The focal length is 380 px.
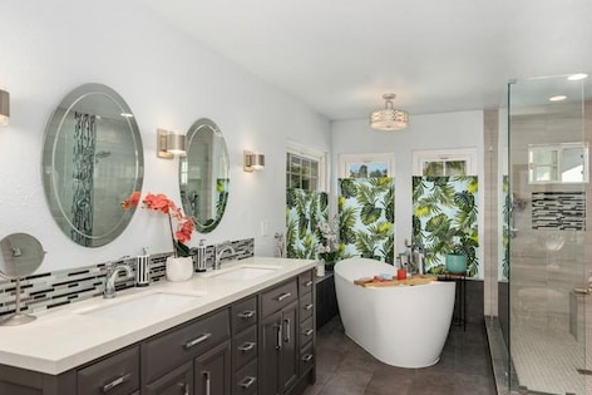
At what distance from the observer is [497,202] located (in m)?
4.17

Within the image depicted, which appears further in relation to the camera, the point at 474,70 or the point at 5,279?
the point at 474,70

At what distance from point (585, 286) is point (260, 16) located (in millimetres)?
3207

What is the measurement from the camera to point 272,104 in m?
3.64

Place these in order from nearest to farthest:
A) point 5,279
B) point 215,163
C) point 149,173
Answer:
point 5,279
point 149,173
point 215,163

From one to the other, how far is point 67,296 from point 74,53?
1127 mm

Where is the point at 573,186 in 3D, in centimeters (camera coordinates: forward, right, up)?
(305, 241, 10)

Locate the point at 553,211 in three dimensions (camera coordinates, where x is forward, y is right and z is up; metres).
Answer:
(2.91, 2.13, -0.11)

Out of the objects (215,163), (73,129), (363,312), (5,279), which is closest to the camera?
(5,279)

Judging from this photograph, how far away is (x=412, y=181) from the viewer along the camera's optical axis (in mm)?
4658

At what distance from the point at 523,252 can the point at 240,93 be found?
2.63 meters

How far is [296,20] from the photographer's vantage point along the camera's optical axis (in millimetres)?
2316

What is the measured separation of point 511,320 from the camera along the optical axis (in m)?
2.87

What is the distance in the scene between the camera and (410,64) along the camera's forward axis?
116 inches

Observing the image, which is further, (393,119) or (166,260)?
(393,119)

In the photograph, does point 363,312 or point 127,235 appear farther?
point 363,312

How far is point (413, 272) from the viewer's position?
4258 millimetres

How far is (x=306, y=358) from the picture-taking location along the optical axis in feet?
9.00

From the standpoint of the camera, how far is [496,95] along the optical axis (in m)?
3.72

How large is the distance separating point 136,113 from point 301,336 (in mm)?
1790

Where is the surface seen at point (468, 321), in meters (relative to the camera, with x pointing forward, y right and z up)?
(4.17, 2.02, -1.46)

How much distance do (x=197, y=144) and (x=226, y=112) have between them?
0.46 m

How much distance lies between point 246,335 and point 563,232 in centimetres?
258
